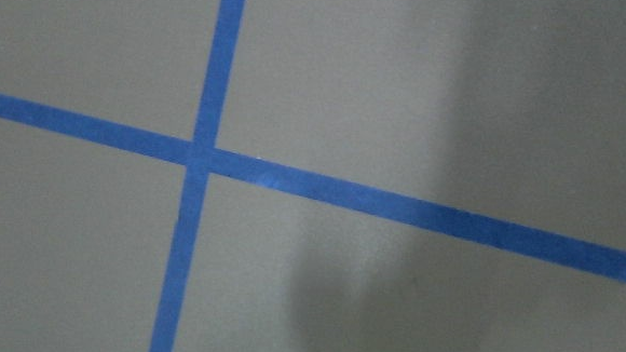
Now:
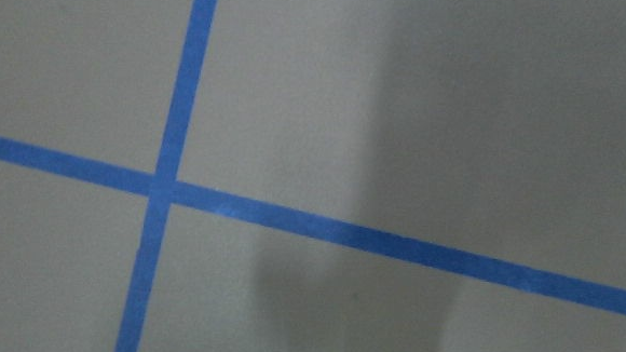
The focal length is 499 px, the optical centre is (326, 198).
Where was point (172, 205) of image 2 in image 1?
[211, 175]
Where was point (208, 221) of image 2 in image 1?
[249, 193]
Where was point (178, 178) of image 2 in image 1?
[217, 145]
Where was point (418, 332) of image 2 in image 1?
[488, 325]
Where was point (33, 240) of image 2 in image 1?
[72, 211]
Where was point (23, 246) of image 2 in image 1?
[62, 218]
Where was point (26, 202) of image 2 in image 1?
[64, 171]
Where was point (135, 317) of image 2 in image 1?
[173, 296]
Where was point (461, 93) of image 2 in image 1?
[547, 39]
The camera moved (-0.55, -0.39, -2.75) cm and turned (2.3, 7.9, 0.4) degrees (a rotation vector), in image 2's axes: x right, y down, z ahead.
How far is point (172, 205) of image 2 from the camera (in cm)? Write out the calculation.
Match in image 1: (211, 175)
Lens distortion: small
Corrected for the turn = (211, 175) rotated by (-2.3, -7.9, -0.4) degrees = (136, 196)
Parallax in x = 136 - 172 = -36 px
Pixels from centre = 136 - 326 = -190 px
Depth = (focal length * move right - pixels from centre * move ahead) / parallax = (499 * (-0.55) - (-190) * (-2.75)) / (-36) = (-274.45 - 522.5) / (-36) = -796.95 / (-36) = 22.1 cm
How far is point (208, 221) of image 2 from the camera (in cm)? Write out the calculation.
Match in image 1: (249, 193)
Lens distortion: small
Corrected for the turn = (249, 193) rotated by (-2.3, -7.9, -0.4) degrees = (177, 214)
Parallax in x = 177 - 208 = -31 px
Pixels from centre = 177 - 326 = -149 px
Depth = (focal length * move right - pixels from centre * move ahead) / parallax = (499 * (-0.55) - (-149) * (-2.75)) / (-31) = (-274.45 - 409.75) / (-31) = -684.2 / (-31) = 22.1 cm
